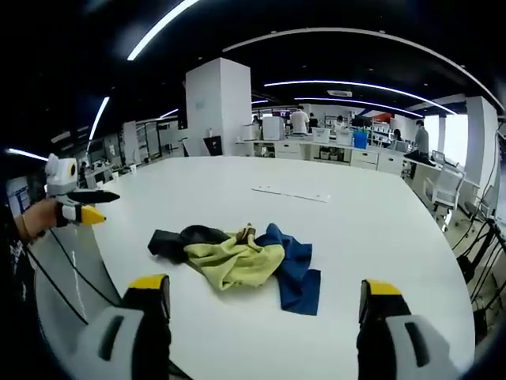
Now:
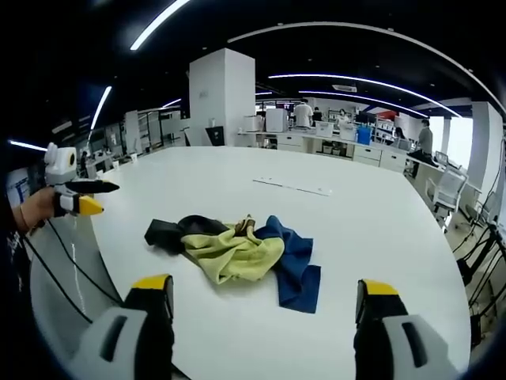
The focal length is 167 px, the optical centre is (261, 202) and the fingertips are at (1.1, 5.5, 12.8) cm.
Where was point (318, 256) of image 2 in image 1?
[317, 260]
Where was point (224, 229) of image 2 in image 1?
[225, 237]
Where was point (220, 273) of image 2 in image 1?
[224, 280]
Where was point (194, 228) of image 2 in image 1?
[196, 237]
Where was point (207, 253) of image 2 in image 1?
[210, 261]
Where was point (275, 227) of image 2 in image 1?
[275, 234]
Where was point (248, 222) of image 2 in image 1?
[249, 231]
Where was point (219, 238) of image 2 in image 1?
[221, 247]
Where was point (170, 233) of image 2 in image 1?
[173, 243]
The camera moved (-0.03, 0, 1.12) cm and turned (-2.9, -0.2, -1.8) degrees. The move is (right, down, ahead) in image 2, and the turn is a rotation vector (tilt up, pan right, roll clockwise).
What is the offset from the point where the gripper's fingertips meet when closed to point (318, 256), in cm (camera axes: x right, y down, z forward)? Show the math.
In image 1: (317, 260)
Lens distortion: small
Without the rotation = (317, 260) rotated by (2.9, 0.2, 1.8) degrees = (315, 252)
Disparity in y = 252 - 256 = -4 px, too small to triangulate
Depth by eye ≈ 29.8 cm
Right of the camera ≈ 10.9 cm
Down from the camera ≈ 10.4 cm
Offset = (right, down, depth) - fingertips = (10.9, 10.4, 29.8) - (1.1, 5.5, 12.8) = (9.8, 4.9, 17.0) cm
Between the fingers? no
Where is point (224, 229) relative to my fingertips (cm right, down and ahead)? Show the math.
In image 1: (225, 237)
Lens distortion: small
Without the rotation = (225, 237) rotated by (2.9, 0.2, 1.8) degrees = (225, 227)
Disparity in y = 227 - 229 = -2 px, too small to triangulate
Depth by eye ≈ 32.9 cm
Right of the camera ≈ -7.6 cm
Down from the camera ≈ 5.4 cm
Offset = (right, down, depth) - fingertips = (-7.6, 5.4, 32.9) - (1.1, 5.5, 12.8) = (-8.7, -0.1, 20.1) cm
Between the fingers? no
